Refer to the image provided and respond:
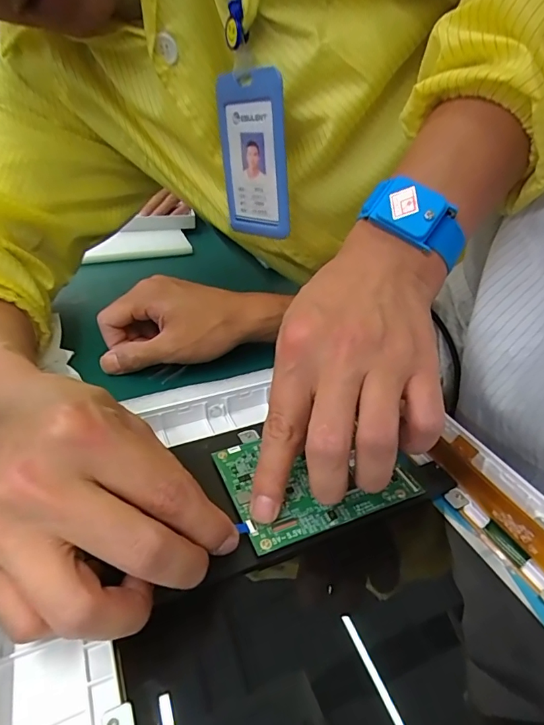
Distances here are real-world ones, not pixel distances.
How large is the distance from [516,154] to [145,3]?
0.257 m

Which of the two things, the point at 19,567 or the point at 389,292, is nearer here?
the point at 19,567

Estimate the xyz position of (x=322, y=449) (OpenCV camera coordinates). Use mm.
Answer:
(21, 36, 188)

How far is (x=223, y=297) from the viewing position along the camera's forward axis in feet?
1.171

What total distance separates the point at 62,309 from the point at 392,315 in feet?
1.166

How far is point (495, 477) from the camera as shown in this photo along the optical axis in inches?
9.86

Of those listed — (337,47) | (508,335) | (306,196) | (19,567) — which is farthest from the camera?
(306,196)

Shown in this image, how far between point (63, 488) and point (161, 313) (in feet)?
0.655

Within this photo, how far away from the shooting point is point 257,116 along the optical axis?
1.024 ft

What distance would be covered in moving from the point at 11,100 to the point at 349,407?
0.394 m

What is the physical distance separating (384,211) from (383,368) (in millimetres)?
92

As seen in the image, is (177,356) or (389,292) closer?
(389,292)

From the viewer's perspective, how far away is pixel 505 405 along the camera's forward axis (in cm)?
26.3

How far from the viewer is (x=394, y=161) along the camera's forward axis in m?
0.356

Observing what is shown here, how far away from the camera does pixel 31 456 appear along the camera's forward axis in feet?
0.536

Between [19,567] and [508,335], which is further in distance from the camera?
[508,335]

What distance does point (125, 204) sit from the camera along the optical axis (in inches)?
17.82

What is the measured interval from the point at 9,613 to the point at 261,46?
1.140 ft

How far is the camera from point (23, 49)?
0.382m

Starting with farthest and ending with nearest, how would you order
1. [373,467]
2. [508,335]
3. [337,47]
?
[337,47], [508,335], [373,467]

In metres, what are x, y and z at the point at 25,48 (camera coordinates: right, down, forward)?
(-0.202, -0.258, 0.377)

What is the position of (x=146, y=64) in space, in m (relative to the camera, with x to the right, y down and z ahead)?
(-0.094, -0.223, 0.344)

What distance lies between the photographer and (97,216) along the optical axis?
1.434 feet
